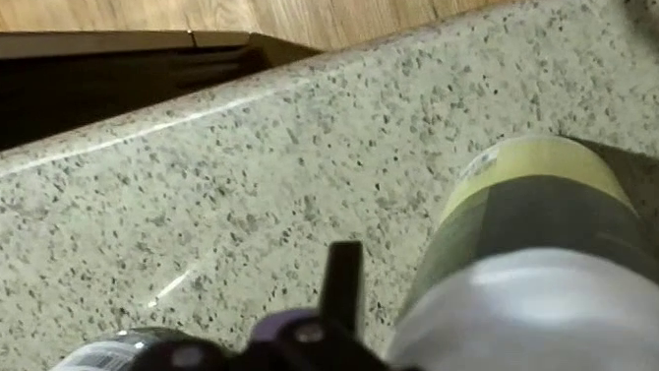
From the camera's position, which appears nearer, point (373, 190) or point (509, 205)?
point (509, 205)

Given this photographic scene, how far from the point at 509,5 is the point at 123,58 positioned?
54.6 centimetres

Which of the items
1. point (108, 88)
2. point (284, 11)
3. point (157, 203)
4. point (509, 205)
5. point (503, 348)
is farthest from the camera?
point (284, 11)

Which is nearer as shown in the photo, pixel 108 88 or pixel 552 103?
pixel 552 103

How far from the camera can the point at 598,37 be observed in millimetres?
320

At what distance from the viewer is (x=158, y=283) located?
0.39 meters

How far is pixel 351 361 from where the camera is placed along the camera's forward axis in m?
0.11

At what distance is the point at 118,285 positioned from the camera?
39.5 cm

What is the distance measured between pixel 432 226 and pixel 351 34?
88.2 centimetres

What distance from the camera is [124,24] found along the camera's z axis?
127.2 centimetres

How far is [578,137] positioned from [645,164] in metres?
0.03

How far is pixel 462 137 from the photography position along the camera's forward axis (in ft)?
1.12

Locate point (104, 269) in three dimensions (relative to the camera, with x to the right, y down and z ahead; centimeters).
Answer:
(-11.8, 4.4, 39.5)

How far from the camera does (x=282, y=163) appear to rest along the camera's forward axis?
36.3cm

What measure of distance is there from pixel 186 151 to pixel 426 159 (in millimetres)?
121

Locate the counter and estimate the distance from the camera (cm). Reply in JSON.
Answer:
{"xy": [245, 178], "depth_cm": 36.9}

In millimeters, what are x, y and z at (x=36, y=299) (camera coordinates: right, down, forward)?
(-157, 62, 407)

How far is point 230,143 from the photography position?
1.204 feet
